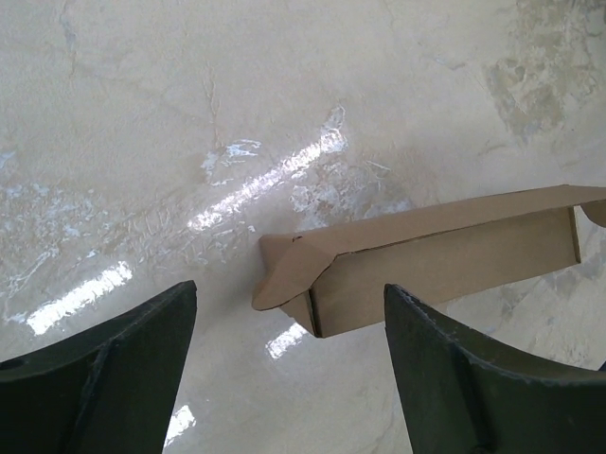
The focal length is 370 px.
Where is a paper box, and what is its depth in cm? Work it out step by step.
Position in the image: (447, 251)
Endpoints: (422, 208), (439, 302)
Apparent size = sqrt((439 - 422)^2 + (302 - 208)^2) = 96 px
Real size: about 5.1 cm
Depth = focal length * real size / apparent size = 370 * 5.1 / 96 = 19.7 cm
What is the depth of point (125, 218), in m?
0.242
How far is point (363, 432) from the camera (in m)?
0.277
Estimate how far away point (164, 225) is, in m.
0.248
